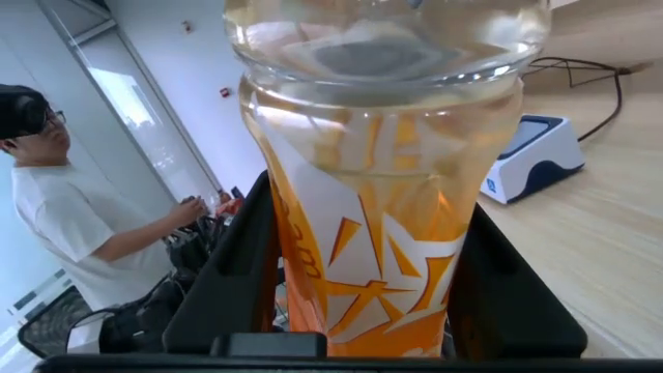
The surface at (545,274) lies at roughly 30.6cm from the camera.
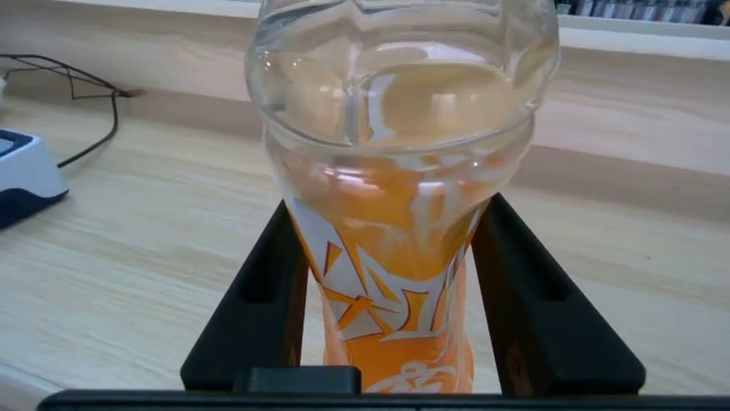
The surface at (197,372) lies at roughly 6.4cm from the camera.
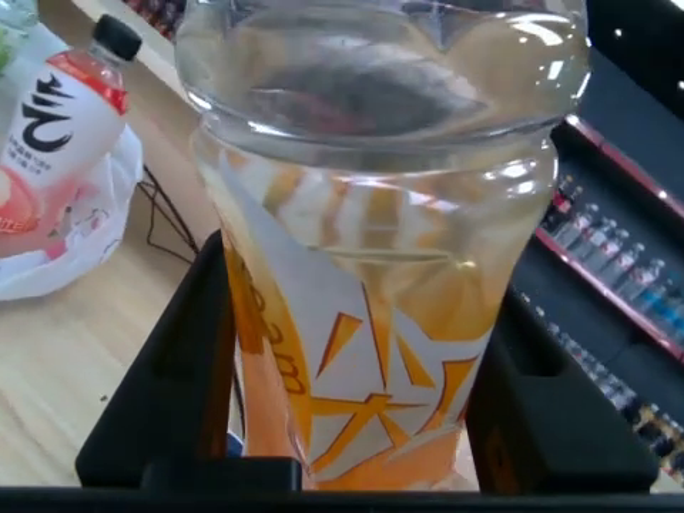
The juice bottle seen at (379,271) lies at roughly 7.7cm from the camera.
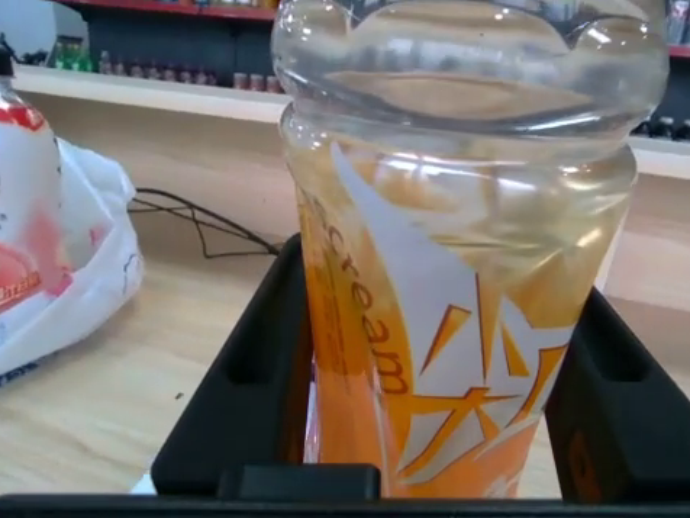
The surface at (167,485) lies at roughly 6.5cm from the camera.
